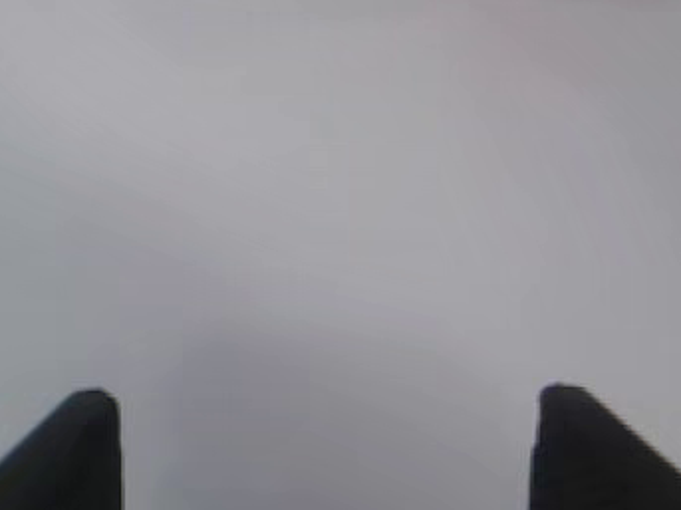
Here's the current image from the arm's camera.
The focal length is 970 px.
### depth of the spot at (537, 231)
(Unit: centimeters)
Roughly 28.0 cm.

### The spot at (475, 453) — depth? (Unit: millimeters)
Roughly 282 mm.

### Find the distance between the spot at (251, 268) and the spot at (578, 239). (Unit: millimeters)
Roughly 95 mm.

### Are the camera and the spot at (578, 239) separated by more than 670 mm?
No.

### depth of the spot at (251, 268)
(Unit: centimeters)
Roughly 26.6 cm.

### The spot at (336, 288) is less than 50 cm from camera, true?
Yes.

